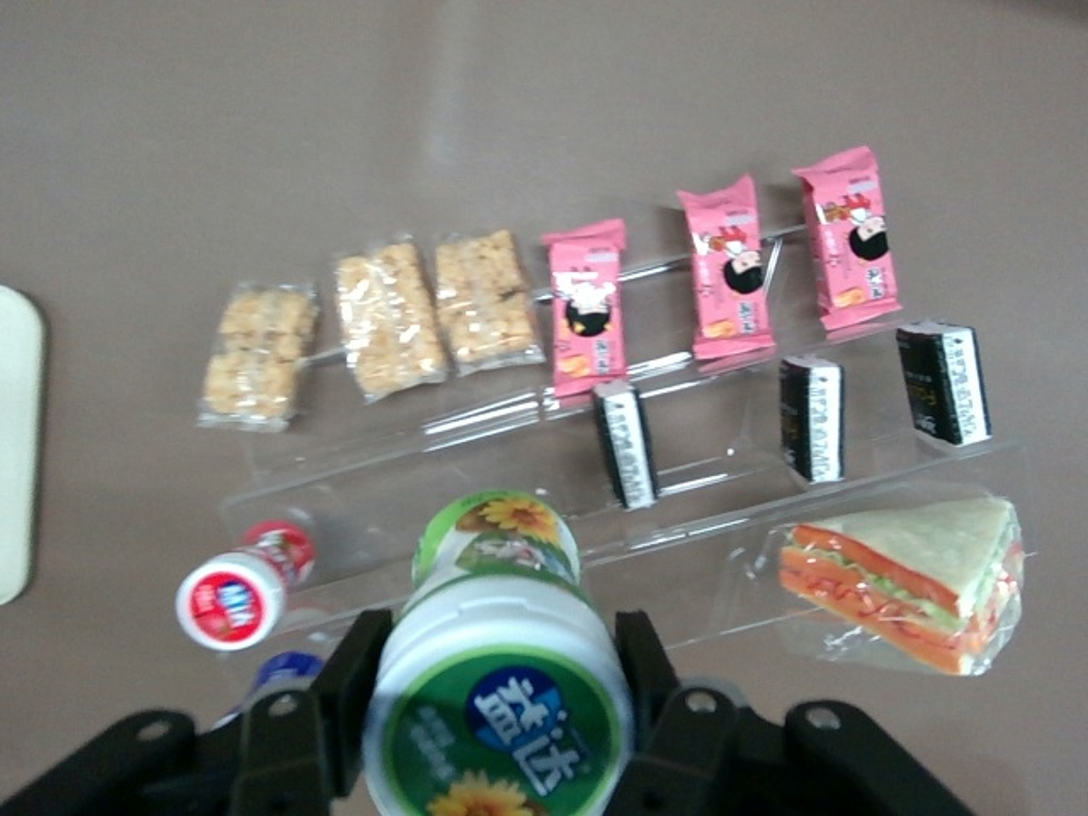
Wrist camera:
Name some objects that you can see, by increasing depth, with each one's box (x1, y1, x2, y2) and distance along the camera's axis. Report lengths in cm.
1. white plastic object: [364, 575, 634, 814]; 12.2 cm
2. wrapped sandwich: [779, 496, 1023, 675]; 31.4 cm
3. red white small bottle: [175, 518, 314, 651]; 37.8 cm
4. black white small box: [593, 379, 660, 510]; 39.9 cm
5. black white small box: [780, 355, 845, 483]; 40.1 cm
6. black white small box: [896, 321, 991, 445]; 40.6 cm
7. pink snack packet: [678, 175, 774, 360]; 45.7 cm
8. pink snack packet: [794, 146, 901, 330]; 45.8 cm
9. pink snack packet: [542, 219, 627, 398]; 45.9 cm
10. wrapped cereal bar: [437, 230, 546, 374]; 48.3 cm
11. wrapped cereal bar: [199, 284, 318, 432]; 48.6 cm
12. wrapped cereal bar: [337, 241, 447, 401]; 48.8 cm
13. white plastic object: [0, 286, 44, 604]; 51.3 cm

